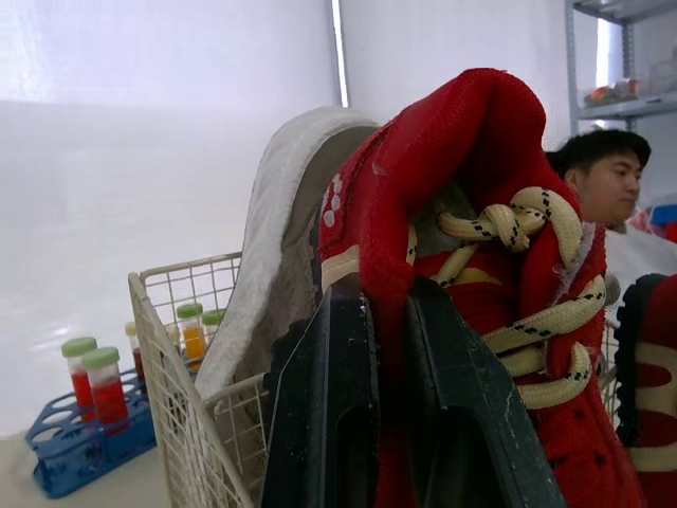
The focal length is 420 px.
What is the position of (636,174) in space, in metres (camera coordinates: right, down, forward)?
(0.692, -0.188, 0.967)

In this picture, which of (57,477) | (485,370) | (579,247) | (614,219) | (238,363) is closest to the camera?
(485,370)

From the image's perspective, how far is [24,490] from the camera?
1.290ft

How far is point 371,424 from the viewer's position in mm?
61

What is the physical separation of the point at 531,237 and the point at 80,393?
494 millimetres

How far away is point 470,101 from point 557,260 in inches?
1.52

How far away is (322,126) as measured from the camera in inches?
8.57

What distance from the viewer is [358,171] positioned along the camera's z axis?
11.2 centimetres

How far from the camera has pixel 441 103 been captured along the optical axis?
8.4cm

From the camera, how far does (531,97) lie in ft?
0.299

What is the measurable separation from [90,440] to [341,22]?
105.4 cm

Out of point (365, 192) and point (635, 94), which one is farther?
point (635, 94)

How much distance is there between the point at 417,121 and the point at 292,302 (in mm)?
139

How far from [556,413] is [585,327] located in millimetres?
21

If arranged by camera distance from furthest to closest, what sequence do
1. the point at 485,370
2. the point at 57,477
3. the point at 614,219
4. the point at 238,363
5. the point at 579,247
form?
1. the point at 614,219
2. the point at 57,477
3. the point at 238,363
4. the point at 579,247
5. the point at 485,370

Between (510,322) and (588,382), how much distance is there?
0.021 m

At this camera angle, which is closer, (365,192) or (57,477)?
(365,192)

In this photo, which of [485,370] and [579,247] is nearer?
[485,370]

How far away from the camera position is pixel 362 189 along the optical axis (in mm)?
108

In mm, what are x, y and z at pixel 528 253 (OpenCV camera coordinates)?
(43, 0, 96)

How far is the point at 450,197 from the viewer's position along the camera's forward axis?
10.6 centimetres

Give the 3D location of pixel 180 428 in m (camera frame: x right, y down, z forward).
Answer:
(-0.080, 0.087, 0.206)

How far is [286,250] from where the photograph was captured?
21.8 cm
